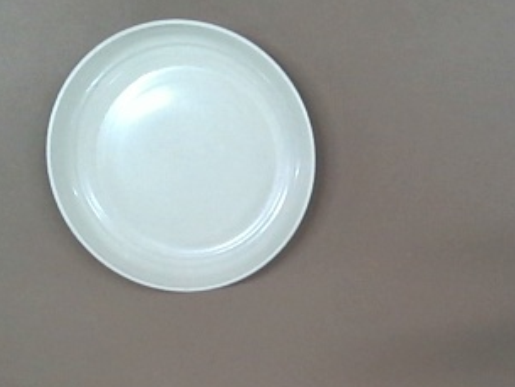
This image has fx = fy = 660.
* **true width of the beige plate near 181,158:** 7.9 inches
